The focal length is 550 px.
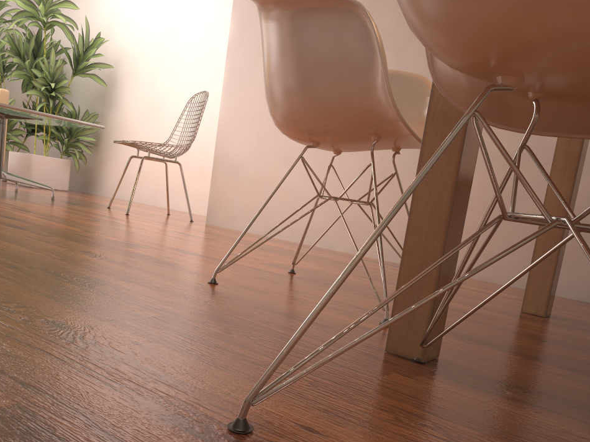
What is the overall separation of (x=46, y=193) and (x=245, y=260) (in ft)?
10.5

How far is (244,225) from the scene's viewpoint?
3.51 meters

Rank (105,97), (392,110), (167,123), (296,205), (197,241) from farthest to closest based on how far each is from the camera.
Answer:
(105,97) > (167,123) > (296,205) > (197,241) > (392,110)

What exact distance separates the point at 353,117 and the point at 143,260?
784 mm

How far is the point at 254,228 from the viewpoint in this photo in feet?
11.4

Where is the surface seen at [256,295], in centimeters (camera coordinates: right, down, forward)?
(-10, 19, 138)

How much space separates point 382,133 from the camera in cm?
138

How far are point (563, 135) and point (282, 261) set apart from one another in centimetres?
144

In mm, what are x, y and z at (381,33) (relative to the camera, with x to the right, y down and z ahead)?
(452, -980, 3013)

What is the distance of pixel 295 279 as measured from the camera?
5.74 ft

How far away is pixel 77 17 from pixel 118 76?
1.03 metres

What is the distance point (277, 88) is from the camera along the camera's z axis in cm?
142

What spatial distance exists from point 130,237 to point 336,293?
3.46 feet

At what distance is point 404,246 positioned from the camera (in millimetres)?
988

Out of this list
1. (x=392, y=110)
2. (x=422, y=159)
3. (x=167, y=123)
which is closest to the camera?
(x=422, y=159)

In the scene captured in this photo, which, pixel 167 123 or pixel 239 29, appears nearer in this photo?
pixel 239 29

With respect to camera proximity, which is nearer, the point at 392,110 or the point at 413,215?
the point at 413,215

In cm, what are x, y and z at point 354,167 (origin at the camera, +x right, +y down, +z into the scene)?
(33, -29, 306)

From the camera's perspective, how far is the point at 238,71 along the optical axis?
3.61 meters

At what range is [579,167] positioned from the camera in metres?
1.72

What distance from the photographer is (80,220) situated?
8.82ft

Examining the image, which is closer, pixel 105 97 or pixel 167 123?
pixel 167 123

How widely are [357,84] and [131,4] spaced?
15.8ft
